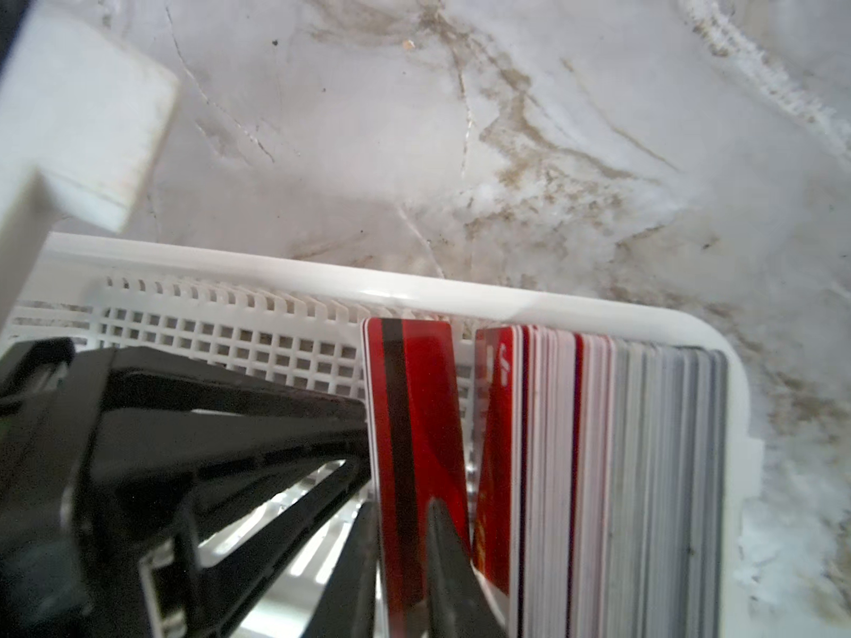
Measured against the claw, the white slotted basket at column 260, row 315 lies left.
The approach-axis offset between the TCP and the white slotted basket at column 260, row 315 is 7.9 centimeters.
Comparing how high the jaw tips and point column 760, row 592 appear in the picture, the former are higher.
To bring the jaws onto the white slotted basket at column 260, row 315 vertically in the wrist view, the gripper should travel 1.8 centimeters up.
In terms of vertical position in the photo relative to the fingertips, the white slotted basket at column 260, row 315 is further up.
